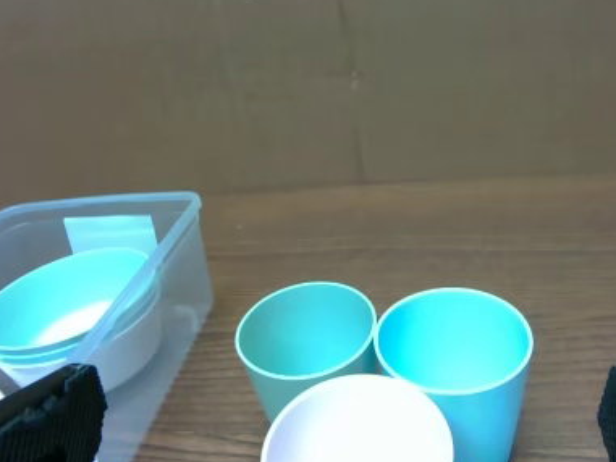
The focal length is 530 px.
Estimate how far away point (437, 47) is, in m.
0.552
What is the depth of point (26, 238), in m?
0.446
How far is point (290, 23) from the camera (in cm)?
56.5
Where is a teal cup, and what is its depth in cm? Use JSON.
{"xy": [455, 343], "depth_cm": 29.6}
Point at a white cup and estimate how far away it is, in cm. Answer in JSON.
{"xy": [358, 436], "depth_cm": 22.3}
